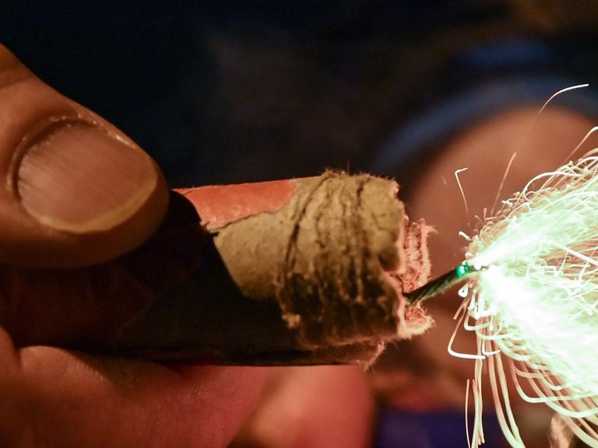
What does the cardboard tube near 288,278 measure across?
[A] 0.013 m
[B] 0.008 m
[C] 0.023 m
C
How far back from the lens is the cardboard tube near 288,278?
[A] 0.072 m
[B] 0.109 m
B
